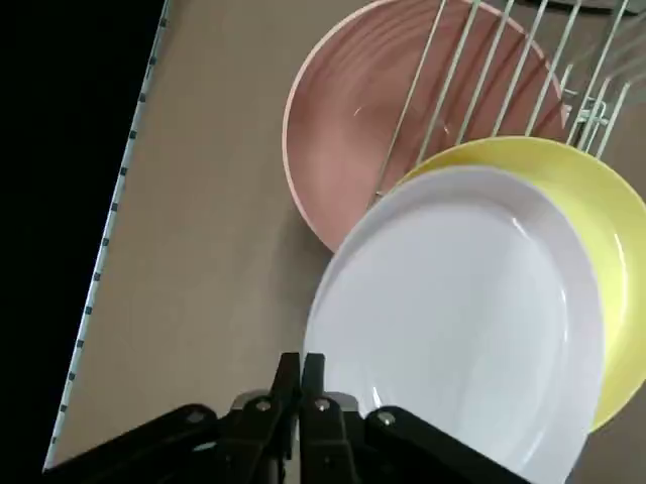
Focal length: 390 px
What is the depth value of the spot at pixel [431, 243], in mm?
Roughly 167 mm.
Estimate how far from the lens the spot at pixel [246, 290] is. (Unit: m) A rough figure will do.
It's about 0.41 m away.
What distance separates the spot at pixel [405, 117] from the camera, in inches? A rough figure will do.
Roughly 14 in from the viewpoint.
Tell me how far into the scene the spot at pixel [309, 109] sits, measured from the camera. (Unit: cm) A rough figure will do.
31 cm.
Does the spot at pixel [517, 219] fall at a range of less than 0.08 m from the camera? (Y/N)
N.
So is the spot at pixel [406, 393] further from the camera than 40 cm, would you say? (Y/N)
N.
